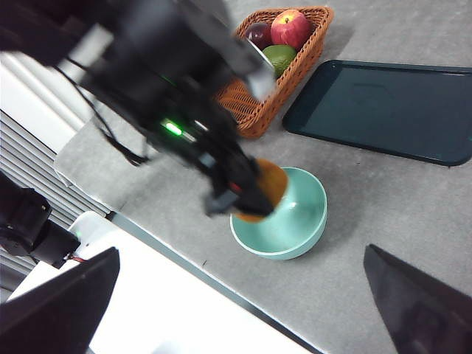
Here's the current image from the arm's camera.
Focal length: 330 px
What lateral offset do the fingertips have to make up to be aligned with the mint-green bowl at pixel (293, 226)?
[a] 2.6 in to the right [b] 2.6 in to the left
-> a
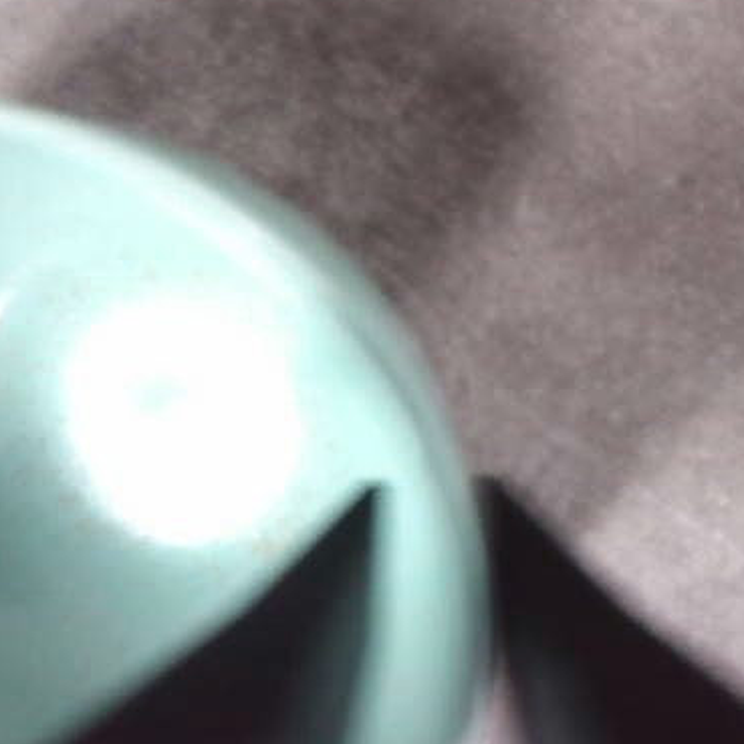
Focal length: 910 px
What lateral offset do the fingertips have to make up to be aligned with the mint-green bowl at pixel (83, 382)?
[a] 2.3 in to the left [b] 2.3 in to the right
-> a
